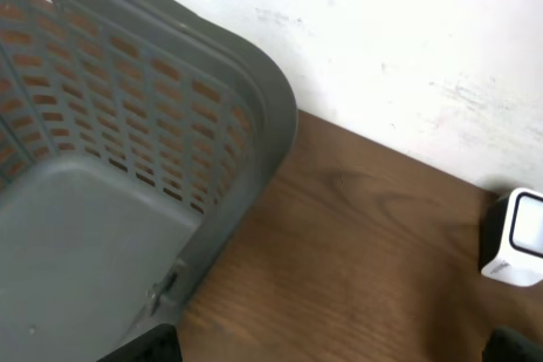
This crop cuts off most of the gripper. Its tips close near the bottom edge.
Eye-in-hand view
1. Left/right offset of the grey basket at <124, 113> with respect to the end effector?
A: left 20.4 cm B: right 20.4 cm
A
2. Tool tip moves 50 cm along its heading. Still short of the grey basket at <124, 113> afterwards?
A: Yes B: No
B
